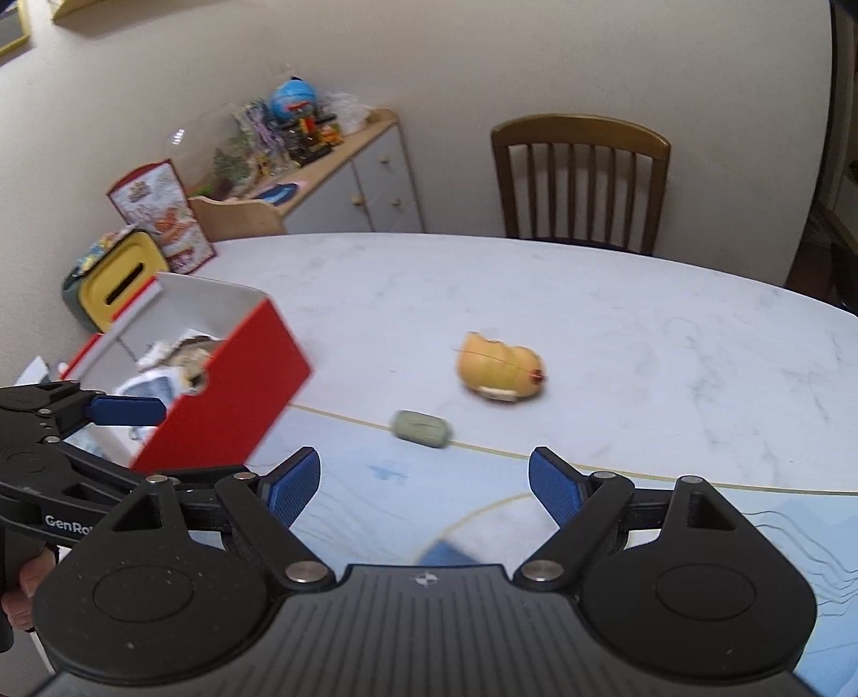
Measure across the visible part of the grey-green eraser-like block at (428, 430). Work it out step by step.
Physical span: about 5.1 cm
Opposite edges: (392, 421), (452, 437)
Span in pixels = sqrt((452 - 392)^2 + (437 - 421)^2) = 62 px
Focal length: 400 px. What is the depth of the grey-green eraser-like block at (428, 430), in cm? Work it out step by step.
Depth = focal length * physical span / span in pixels = 400 * 5.1 / 62 = 32.9 cm
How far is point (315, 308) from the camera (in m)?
0.471
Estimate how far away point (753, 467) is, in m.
0.231
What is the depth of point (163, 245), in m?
0.577
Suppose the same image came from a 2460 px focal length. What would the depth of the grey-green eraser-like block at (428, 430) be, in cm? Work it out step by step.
Depth = focal length * physical span / span in pixels = 2460 * 5.1 / 62 = 202.4 cm
